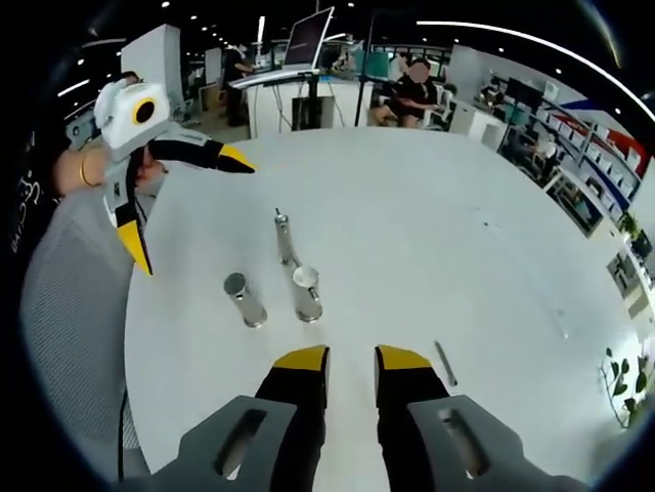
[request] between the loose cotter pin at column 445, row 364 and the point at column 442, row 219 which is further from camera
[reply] point at column 442, row 219
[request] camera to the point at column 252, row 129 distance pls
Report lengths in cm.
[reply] 171.9
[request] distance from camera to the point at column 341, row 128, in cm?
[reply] 57.4
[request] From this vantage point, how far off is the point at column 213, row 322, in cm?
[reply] 18.7
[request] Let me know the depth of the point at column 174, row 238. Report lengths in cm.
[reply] 25.3
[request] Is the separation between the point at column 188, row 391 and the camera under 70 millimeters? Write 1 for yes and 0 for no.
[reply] 0
